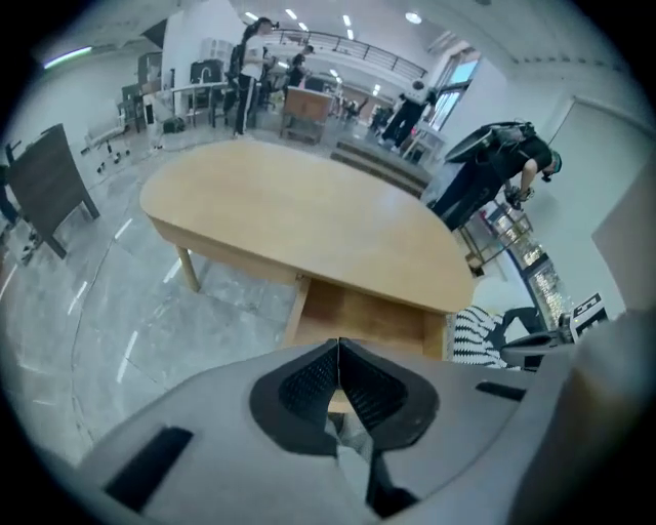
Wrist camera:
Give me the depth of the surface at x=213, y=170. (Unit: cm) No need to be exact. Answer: Roughly 30 centimetres from the viewpoint.
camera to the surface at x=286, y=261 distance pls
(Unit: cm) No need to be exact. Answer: About 22 centimetres.
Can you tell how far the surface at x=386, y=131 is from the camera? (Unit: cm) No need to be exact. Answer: Approximately 220 centimetres.
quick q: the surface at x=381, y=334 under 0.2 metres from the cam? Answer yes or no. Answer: no
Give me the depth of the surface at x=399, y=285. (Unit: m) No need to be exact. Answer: 0.26 metres, roughly.
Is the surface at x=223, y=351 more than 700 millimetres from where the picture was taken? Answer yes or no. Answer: no
